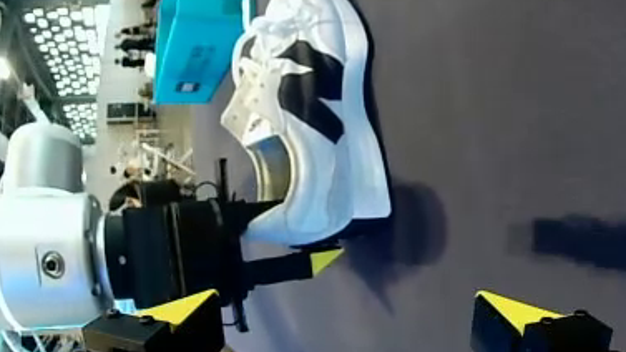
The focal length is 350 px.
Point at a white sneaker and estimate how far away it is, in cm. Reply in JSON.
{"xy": [298, 118], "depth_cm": 27.5}
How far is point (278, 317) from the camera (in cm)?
53.0
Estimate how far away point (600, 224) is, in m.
0.160
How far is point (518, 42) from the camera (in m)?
0.196
